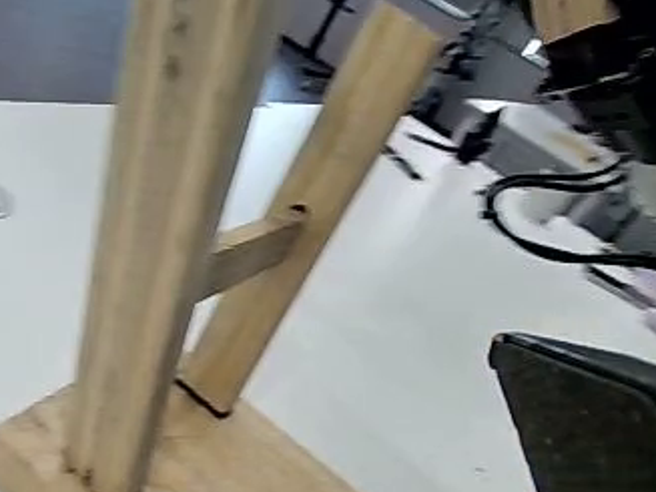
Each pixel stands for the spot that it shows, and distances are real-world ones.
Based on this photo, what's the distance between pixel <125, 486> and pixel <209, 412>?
8.8 centimetres.
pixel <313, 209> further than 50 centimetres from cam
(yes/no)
No.
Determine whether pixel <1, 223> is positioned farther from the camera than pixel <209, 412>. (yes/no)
Yes.
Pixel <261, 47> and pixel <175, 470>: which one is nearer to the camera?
Pixel <261, 47>.
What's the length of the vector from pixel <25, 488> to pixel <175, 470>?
6.9 centimetres.
